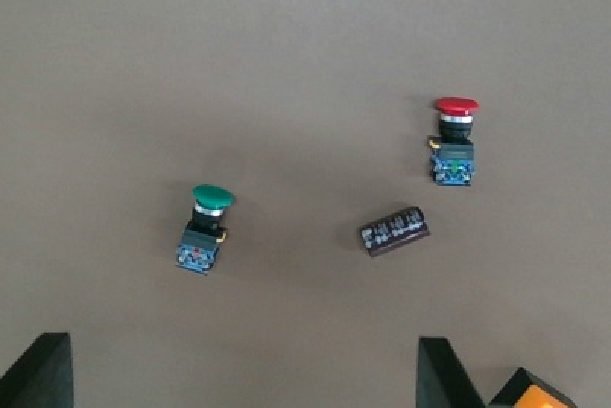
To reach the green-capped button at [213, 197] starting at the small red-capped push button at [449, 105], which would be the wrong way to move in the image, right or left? right
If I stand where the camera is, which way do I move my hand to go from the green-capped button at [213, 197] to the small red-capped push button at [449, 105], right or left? right
